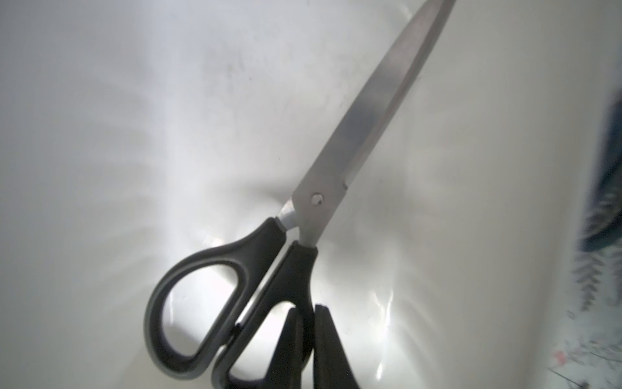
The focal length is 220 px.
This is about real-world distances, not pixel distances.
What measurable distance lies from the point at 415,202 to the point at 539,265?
0.084 m

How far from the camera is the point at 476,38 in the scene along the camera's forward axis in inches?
4.29

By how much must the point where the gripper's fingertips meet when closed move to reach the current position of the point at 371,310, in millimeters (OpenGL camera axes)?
(38, -14, -36)

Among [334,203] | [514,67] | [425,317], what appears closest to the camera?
[334,203]

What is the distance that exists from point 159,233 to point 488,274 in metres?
0.190

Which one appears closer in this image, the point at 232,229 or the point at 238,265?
the point at 238,265

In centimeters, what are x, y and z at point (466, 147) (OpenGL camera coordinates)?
(8.5, 2.3, -11.7)

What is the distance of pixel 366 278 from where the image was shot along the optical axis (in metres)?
0.128

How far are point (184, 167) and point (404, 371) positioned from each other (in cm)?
17.4

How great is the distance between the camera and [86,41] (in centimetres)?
10.7

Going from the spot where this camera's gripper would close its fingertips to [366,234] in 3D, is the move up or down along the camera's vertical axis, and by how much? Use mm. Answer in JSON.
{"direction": "up", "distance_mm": 29}

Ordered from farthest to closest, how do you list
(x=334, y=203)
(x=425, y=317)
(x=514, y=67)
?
(x=425, y=317), (x=514, y=67), (x=334, y=203)

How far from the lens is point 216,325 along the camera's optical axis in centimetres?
9.1

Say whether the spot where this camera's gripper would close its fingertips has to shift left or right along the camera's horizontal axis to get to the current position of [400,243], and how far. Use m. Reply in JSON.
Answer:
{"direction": "right", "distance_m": 0.053}

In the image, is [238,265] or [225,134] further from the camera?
[225,134]

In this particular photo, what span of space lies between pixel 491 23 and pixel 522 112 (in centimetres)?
4.5

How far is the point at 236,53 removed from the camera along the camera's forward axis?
10.9 centimetres

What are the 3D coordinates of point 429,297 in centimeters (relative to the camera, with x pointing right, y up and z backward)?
(7.2, -5.7, -13.0)

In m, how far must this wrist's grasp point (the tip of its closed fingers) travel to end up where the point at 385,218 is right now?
0.064

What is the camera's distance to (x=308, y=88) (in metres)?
0.112

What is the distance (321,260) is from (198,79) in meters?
0.111

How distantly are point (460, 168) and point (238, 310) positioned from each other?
0.128 metres

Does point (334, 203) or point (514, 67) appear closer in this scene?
point (334, 203)

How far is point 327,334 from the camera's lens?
0.247 ft

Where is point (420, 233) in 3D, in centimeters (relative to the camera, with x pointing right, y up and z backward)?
(6.4, -2.1, -12.4)

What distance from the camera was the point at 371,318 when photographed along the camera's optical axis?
0.132 m

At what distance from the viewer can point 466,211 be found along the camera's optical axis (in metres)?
0.122
